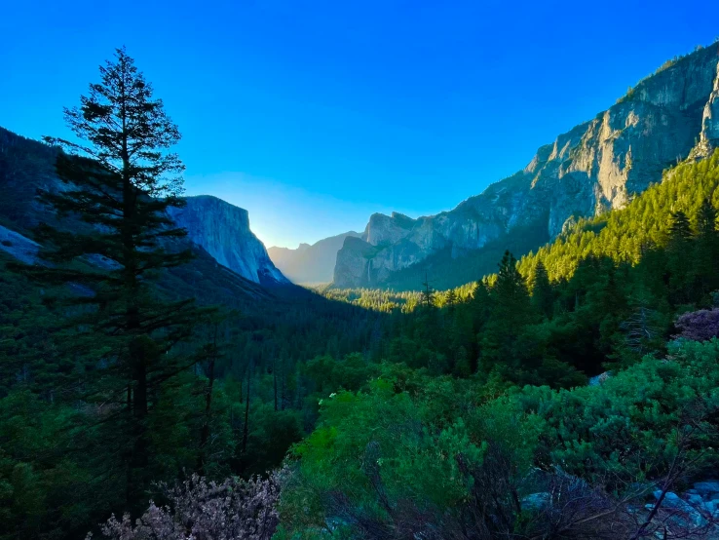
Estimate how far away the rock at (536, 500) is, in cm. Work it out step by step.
Opposite edges: (520, 502), (550, 499)
Real size ≈ 36.4 cm
Apparent size = √((550 − 520)² + (502 − 499)²) = 30 px
Focal length ≈ 330 px
Depth = focal length × real size ÷ apparent size = 330 × 36.4 ÷ 30 = 400.4 cm
